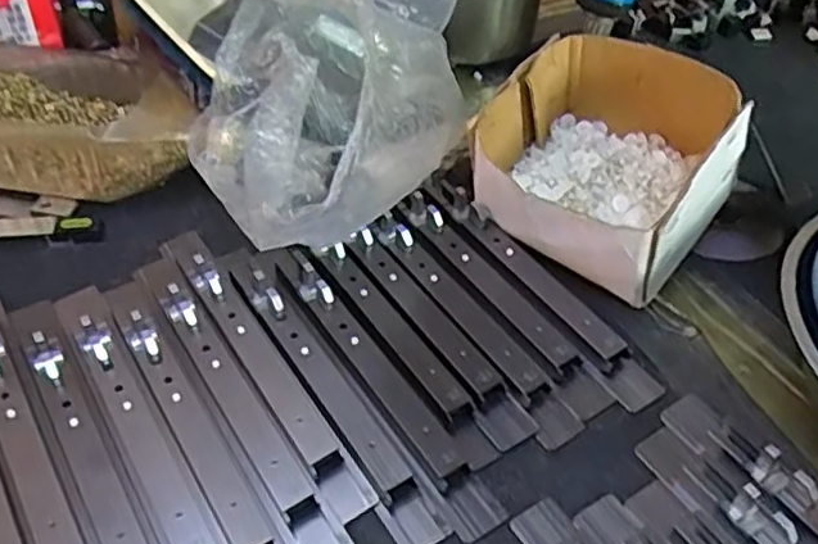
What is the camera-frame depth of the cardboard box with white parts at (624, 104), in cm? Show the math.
Edges: (498, 90), (713, 217)
Actual size across the view: about 15.7 cm
Size in pixels = sqrt((713 - 498)^2 + (217 - 90)^2) = 250 px
Focal length: about 770 px
Distance from the camera = focal length * actual size / size in pixels = 770 * 15.7 / 250 = 48.4 cm
